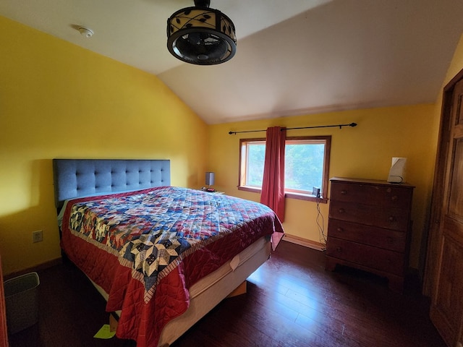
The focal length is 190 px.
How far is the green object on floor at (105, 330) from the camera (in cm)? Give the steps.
Edge pixels: (94, 334), (115, 334)
True size ≈ 15.2 cm
Apparent size = 115 − 94 = 21 px
Depth = focal length × true size / apparent size = 190 × 15.2 / 21 = 137.5 cm
